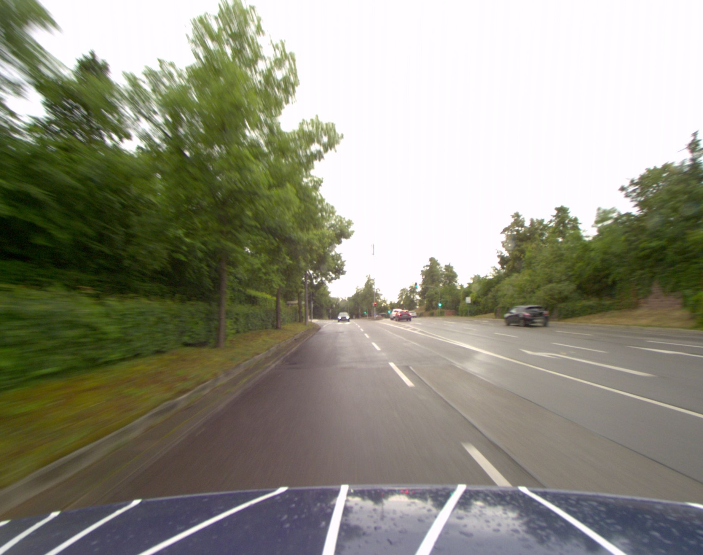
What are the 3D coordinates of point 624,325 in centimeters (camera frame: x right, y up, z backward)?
(1444, -259, -1851)

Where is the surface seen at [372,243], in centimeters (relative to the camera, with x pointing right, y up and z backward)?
(378, 623, -6694)

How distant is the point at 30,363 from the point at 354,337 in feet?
49.9

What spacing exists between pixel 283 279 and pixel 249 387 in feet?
35.7

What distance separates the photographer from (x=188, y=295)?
17114 millimetres

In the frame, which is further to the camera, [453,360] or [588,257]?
[588,257]

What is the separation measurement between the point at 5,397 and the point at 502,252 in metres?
48.0

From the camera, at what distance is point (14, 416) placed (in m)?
3.73

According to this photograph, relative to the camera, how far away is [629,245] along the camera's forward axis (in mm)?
21558

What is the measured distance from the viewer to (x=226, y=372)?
7451mm

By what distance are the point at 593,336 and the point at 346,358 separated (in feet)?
36.7

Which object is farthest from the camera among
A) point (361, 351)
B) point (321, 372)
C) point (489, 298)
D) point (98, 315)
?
point (489, 298)

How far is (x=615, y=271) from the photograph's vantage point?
24.0 metres

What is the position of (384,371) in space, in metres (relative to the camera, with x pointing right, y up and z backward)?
(0.81, -2.42, -8.65)

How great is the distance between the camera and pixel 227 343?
1002 cm

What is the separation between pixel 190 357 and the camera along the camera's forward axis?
8.27m

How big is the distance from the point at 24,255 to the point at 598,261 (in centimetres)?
3008

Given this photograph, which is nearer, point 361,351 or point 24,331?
point 24,331

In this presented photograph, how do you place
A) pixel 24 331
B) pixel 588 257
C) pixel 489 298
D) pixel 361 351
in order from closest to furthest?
pixel 24 331 < pixel 361 351 < pixel 588 257 < pixel 489 298

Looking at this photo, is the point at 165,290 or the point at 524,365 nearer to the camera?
the point at 524,365

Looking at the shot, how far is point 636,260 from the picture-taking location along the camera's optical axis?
21.6 metres

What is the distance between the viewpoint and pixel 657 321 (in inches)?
691

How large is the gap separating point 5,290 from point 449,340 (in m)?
14.7
